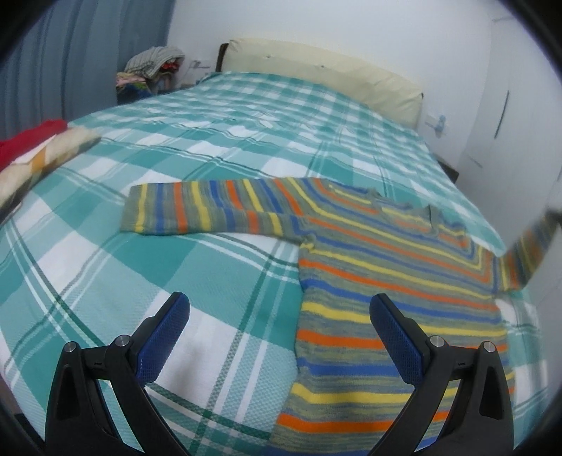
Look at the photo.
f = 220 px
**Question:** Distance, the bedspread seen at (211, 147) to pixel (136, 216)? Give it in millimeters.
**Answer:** 250

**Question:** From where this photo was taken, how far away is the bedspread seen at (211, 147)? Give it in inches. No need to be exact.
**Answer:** 16

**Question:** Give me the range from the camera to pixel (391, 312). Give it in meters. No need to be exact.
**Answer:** 0.08

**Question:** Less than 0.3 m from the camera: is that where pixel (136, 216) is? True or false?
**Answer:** true

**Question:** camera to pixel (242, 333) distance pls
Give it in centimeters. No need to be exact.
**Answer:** 16

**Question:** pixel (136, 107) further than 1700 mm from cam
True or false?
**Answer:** false

